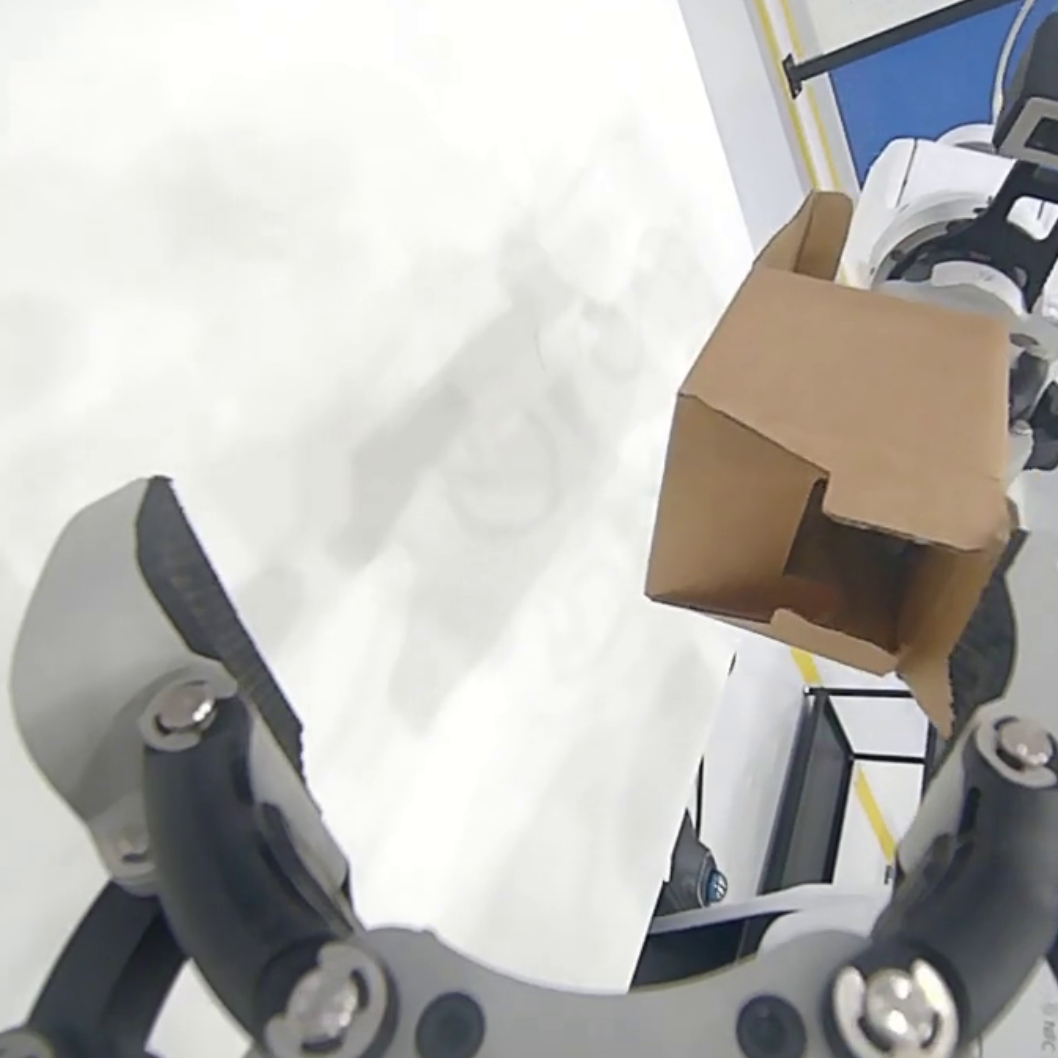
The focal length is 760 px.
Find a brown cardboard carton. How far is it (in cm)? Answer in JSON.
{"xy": [822, 381], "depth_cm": 19.2}
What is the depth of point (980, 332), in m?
0.214
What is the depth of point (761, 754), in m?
2.093
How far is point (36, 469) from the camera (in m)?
0.188
